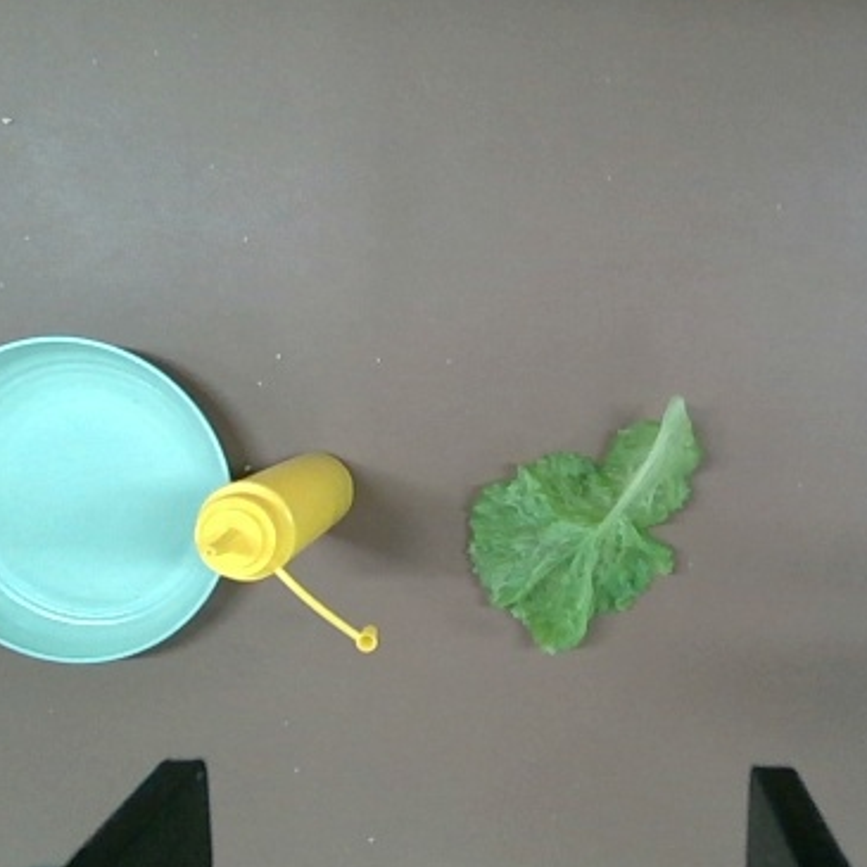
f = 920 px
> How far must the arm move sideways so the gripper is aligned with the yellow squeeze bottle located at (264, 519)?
left 4.6 inches
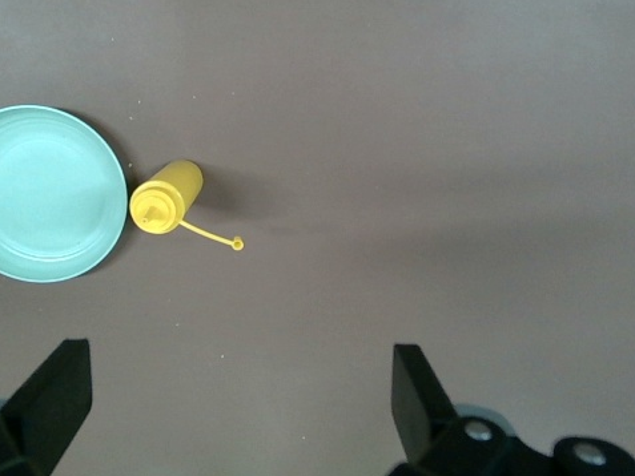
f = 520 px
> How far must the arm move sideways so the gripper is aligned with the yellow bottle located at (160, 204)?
left 3.5 inches
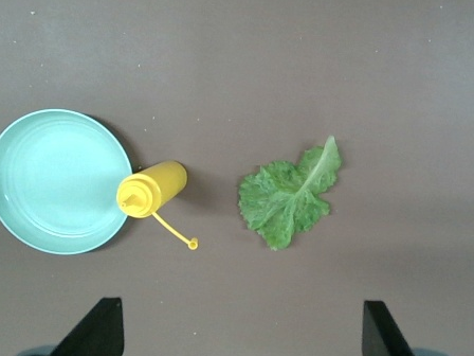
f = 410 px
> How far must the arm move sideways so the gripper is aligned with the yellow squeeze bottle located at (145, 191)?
left 4.7 inches
